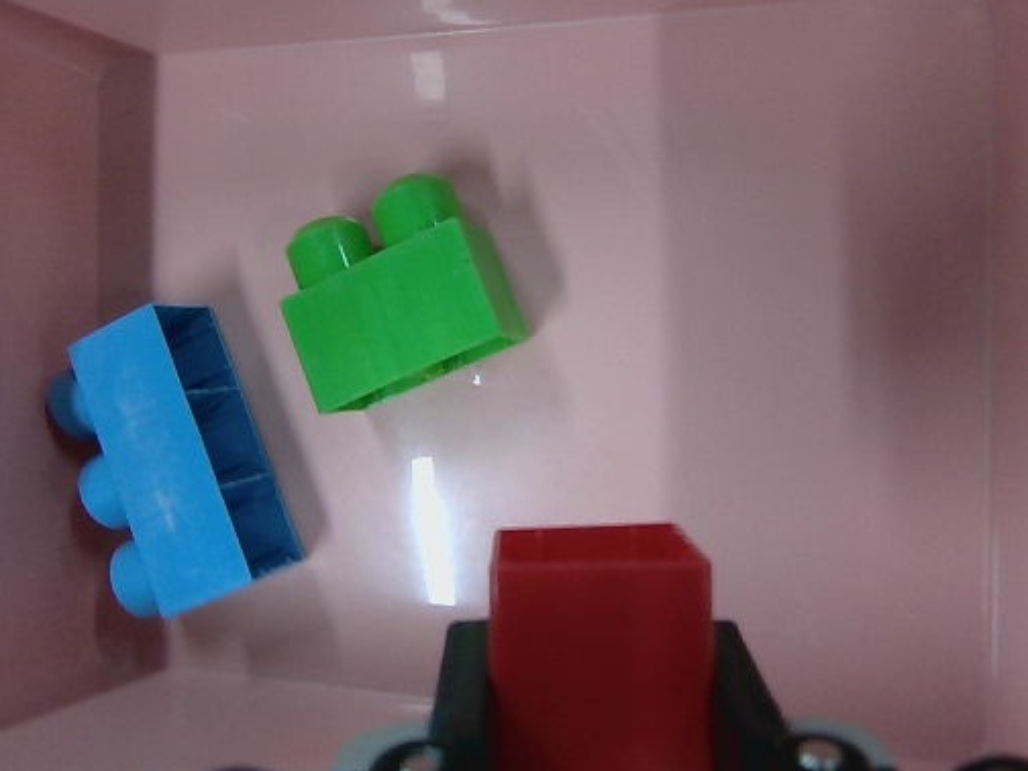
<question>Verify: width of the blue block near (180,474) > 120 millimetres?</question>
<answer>no</answer>
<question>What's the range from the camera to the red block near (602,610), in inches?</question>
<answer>5.3 inches</answer>
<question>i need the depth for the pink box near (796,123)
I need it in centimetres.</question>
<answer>28.4 centimetres</answer>
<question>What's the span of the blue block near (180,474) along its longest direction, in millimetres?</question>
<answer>95 millimetres</answer>
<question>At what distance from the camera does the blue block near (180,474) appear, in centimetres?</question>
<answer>30.3 centimetres</answer>
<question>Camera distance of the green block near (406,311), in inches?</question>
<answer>11.1 inches</answer>
